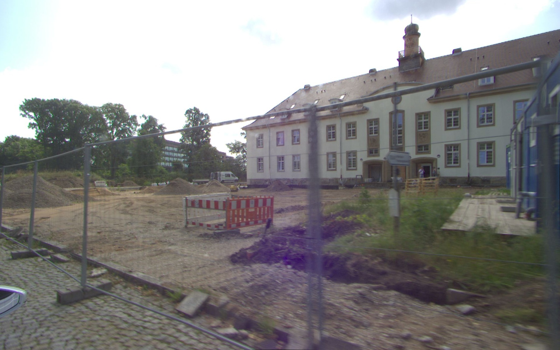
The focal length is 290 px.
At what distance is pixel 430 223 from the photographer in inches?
208

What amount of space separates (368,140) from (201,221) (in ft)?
100

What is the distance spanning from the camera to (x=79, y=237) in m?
8.99

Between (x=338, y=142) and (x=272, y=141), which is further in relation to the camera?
(x=272, y=141)

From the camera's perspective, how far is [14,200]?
20.0 meters

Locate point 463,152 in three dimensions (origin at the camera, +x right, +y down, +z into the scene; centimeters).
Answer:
(1971, -293, 3080)

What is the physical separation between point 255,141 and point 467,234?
45006 millimetres

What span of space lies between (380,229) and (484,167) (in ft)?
99.2

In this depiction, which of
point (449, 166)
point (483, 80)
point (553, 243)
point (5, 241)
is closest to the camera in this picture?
point (483, 80)

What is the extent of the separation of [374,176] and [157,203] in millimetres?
28209

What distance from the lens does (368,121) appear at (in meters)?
36.9

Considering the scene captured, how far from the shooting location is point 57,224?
11.9m

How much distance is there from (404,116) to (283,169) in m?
18.8

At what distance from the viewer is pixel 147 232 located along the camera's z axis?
9584 mm

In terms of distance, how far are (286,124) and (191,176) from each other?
40.3 m

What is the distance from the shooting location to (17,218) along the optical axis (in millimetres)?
14244

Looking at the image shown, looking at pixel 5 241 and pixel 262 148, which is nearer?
pixel 5 241

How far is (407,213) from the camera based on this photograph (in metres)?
6.03

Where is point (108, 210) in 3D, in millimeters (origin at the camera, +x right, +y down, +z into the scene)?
(-10820, 1798, 18033)

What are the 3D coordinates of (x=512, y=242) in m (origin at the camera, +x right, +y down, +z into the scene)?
(3.62, 0.94, 4.46)

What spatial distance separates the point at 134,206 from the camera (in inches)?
776

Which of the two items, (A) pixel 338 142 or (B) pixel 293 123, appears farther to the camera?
(B) pixel 293 123

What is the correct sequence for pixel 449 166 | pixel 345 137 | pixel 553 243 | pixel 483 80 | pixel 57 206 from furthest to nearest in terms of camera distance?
1. pixel 345 137
2. pixel 449 166
3. pixel 57 206
4. pixel 553 243
5. pixel 483 80
